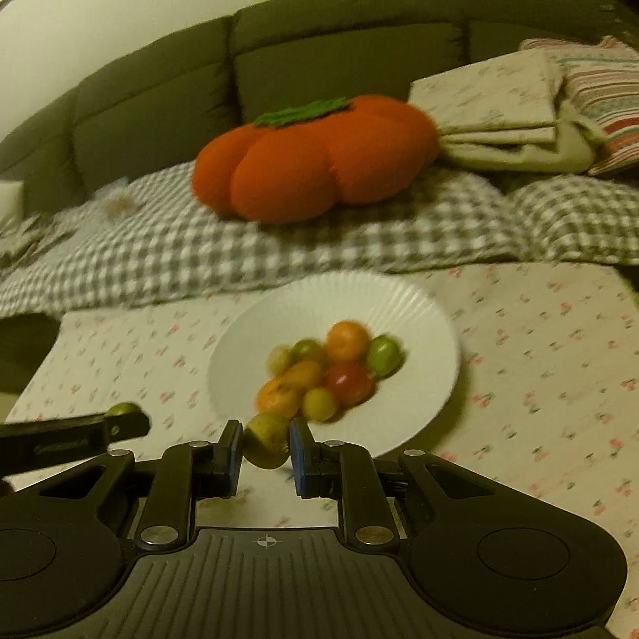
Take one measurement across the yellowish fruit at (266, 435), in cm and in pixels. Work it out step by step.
Real size ~ 2.2 cm
Endpoints: (265, 469), (267, 413)
Apparent size = sqrt((267 - 265)**2 + (469 - 413)**2) = 56 px
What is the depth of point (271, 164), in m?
0.39
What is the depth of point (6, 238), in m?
0.96
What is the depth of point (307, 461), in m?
0.10
